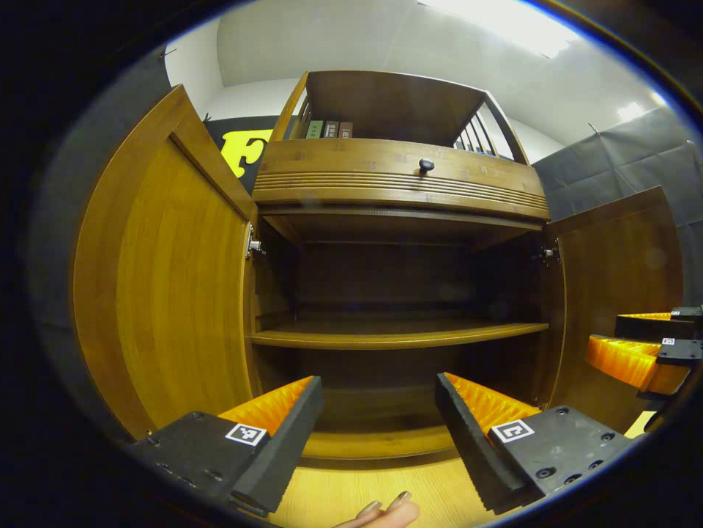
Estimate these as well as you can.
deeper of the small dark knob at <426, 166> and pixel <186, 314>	small dark knob at <426, 166>
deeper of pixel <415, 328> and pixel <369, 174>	pixel <415, 328>
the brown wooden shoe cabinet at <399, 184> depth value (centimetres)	36.0
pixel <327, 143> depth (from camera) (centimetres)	38.1
